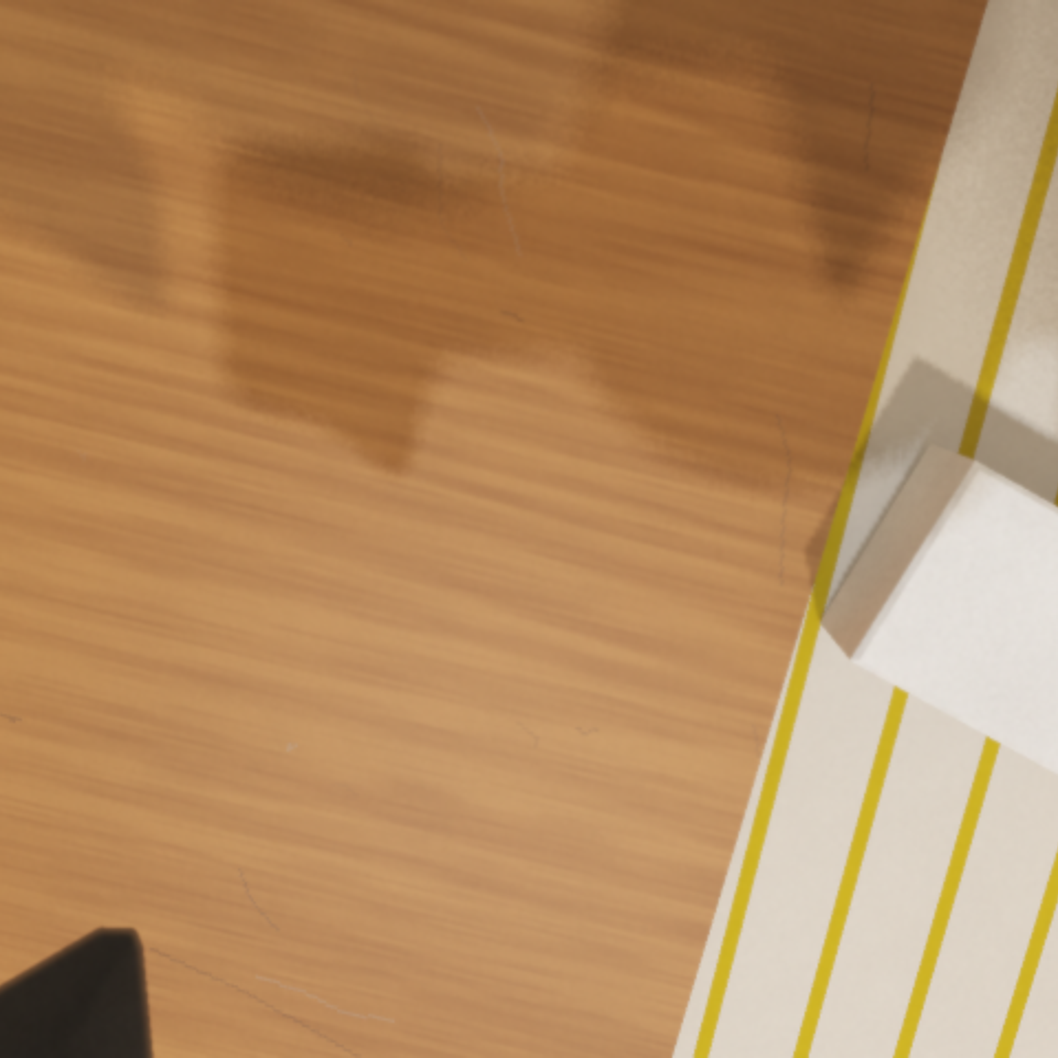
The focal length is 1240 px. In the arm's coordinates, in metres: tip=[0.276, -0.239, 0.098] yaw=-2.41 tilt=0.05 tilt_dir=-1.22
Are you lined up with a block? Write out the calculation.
Block: pixel (1017, 618)
Going straight down, the gripper lands at: (627, 659)
Gap right in the image ≈ 0.055 m
Gap up in the image ≈ 0.012 m
Image right, in the arm's axes = (cos(yaw), sin(yaw)) = (cos(-2.41), sin(-2.41)) = (-0.744, -0.668)
Image up, in the arm's axes = (-sin(yaw), cos(yaw)) = (0.668, -0.744)
Move = gap right * image right + gap up * image up = 0.055 * (-0.744, -0.668) + 0.012 * (0.668, -0.744) = (-0.033, -0.046) m
New position = tip + move = (0.276, -0.239) + (-0.033, -0.046) = (0.243, -0.285) m
Distance to move = sqrt((-0.033)^2 + (-0.046)^2) = 0.057 m
Lined up (within 0.02 m)? 0.057 >= 0.02, so no
